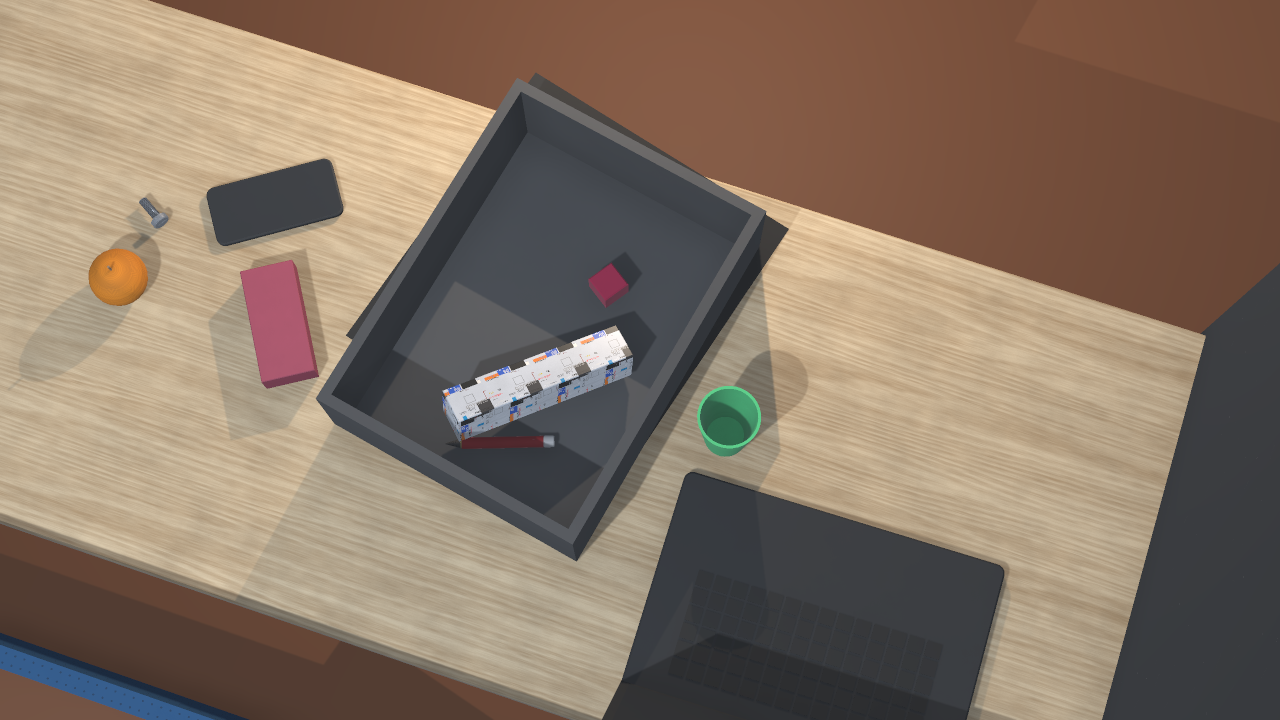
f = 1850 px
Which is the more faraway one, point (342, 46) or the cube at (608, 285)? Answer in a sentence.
Depth comparison of point (342, 46) and the cube at (608, 285): the farther is point (342, 46).
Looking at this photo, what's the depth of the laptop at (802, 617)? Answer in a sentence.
From the lens, the laptop at (802, 617) is about 6.3 ft away.
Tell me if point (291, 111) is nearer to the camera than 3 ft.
No.
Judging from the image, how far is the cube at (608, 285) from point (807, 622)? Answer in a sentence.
The 3D distance between the cube at (608, 285) and point (807, 622) comes to 1.4 ft.
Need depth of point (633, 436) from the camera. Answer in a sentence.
Measured from the camera, point (633, 436) is 6.1 ft away.
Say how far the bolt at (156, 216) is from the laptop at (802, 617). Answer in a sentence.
The bolt at (156, 216) and the laptop at (802, 617) are 2.7 ft apart.
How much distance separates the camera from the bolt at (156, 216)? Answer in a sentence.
The image puts the bolt at (156, 216) at a depth of 6.6 ft.
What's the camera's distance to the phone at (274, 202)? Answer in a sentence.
The distance between the lens and the phone at (274, 202) is 6.7 ft.
